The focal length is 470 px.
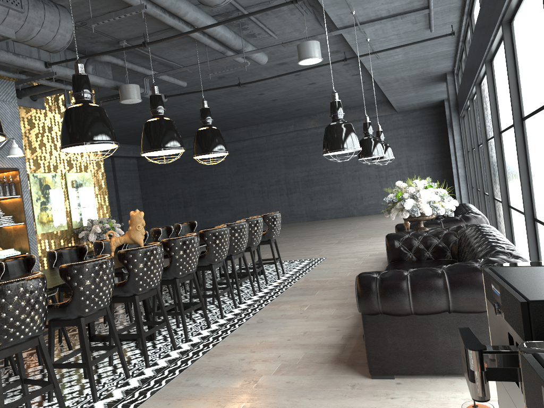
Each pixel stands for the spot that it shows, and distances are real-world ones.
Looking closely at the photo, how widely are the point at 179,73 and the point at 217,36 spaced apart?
374 centimetres

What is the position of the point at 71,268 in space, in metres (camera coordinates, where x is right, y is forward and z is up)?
(-1.54, 3.62, -0.53)

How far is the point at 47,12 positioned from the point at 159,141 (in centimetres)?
202

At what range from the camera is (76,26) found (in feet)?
23.6

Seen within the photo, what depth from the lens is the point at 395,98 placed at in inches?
572

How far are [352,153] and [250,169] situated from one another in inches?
176

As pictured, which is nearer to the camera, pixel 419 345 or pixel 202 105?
pixel 419 345

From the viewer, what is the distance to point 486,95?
6488 millimetres

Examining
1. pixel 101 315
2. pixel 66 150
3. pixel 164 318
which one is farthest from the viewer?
pixel 66 150

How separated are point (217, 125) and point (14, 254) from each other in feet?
39.7

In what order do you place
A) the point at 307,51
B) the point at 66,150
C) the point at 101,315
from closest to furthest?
the point at 101,315 → the point at 66,150 → the point at 307,51

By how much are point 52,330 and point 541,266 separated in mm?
3734

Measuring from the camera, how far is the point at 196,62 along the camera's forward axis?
32.4 ft

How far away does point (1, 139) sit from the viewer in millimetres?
4025

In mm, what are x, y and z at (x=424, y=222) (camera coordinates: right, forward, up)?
(2056, 6364, -312)

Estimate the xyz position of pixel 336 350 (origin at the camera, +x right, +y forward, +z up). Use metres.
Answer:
(0.56, 4.12, -1.32)

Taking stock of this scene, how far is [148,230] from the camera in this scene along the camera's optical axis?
22.4 meters

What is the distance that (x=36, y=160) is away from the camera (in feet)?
27.7

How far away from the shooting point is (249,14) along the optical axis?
5.59 m

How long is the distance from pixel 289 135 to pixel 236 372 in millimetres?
16434

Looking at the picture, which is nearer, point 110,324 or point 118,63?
point 110,324

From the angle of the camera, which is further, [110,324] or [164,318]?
[164,318]

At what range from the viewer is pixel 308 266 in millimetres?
8599
